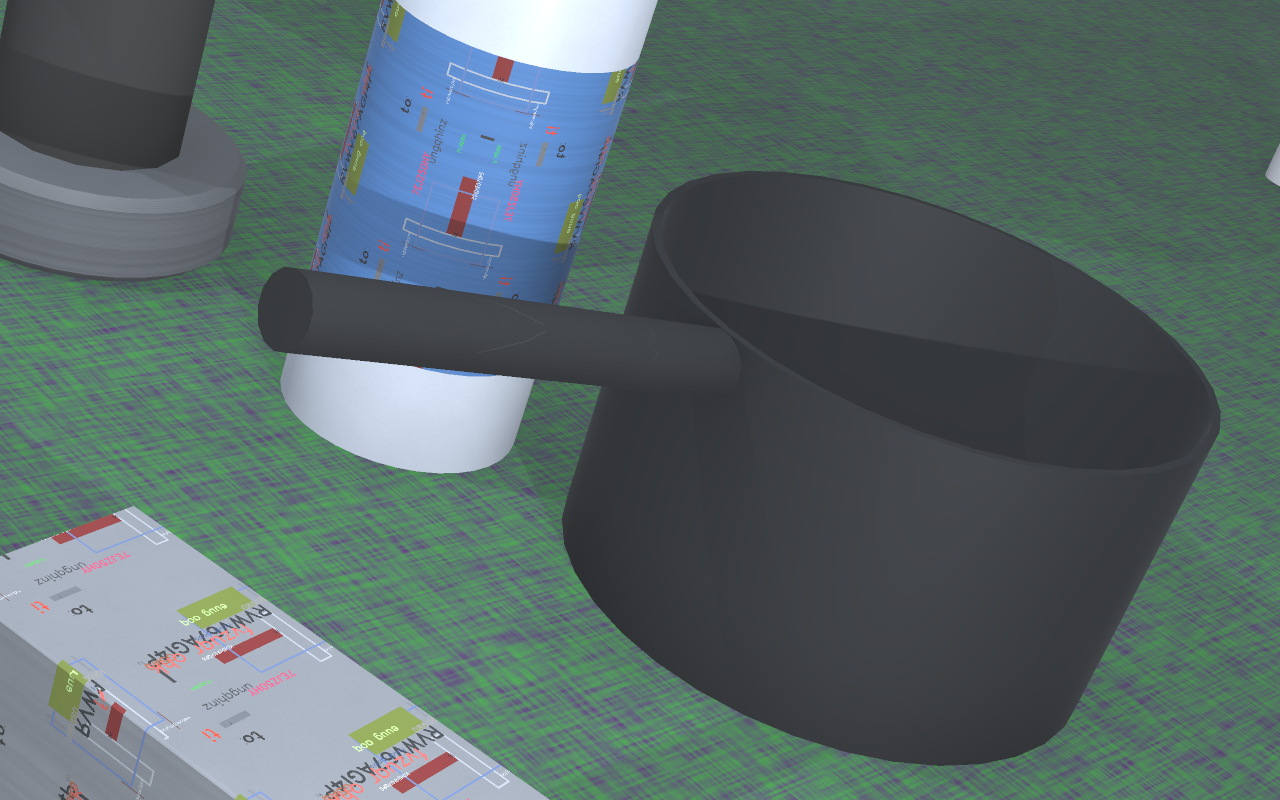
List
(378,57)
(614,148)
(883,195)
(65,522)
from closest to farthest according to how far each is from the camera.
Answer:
(65,522) → (378,57) → (883,195) → (614,148)

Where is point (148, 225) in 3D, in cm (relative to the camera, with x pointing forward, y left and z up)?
(83.7, 18.1, 6.4)

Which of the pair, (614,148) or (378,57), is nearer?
(378,57)

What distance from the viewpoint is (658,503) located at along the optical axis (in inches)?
28.48

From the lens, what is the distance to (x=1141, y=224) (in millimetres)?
1274

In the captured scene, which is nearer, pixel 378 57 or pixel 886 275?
pixel 378 57

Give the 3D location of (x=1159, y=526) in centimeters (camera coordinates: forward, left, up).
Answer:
(72.6, -16.6, -4.0)

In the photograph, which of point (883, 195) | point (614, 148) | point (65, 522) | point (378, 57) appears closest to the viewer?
point (65, 522)

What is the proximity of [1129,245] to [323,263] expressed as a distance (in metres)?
0.590

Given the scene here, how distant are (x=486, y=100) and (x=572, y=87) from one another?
0.028 meters

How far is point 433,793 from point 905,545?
0.774ft

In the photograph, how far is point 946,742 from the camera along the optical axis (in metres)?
0.727

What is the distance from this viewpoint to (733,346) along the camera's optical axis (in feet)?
2.257

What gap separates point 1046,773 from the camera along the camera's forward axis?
0.748 metres

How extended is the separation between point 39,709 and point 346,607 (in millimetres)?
215

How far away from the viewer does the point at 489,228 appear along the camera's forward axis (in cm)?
75.1

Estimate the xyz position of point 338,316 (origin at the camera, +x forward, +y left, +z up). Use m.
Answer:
(0.570, 0.076, 0.021)

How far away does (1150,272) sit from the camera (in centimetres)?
120.8

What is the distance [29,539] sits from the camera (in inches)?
27.10

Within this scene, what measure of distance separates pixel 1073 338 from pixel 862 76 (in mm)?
547

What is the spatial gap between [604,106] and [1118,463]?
229mm

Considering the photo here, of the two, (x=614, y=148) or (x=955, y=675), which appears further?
(x=614, y=148)

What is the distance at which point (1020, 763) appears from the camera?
0.749m
